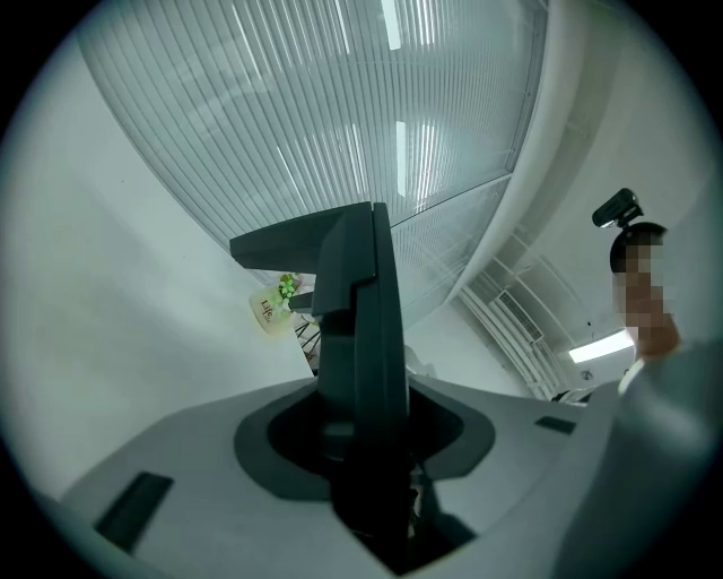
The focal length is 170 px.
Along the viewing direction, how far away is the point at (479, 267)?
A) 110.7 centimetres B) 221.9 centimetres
B
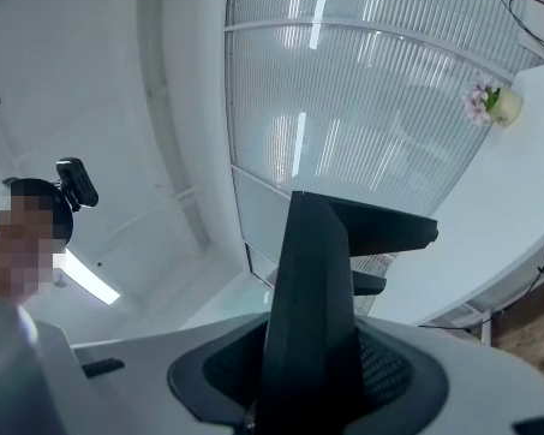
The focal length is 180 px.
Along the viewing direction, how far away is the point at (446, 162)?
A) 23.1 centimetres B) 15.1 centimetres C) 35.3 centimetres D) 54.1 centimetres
D
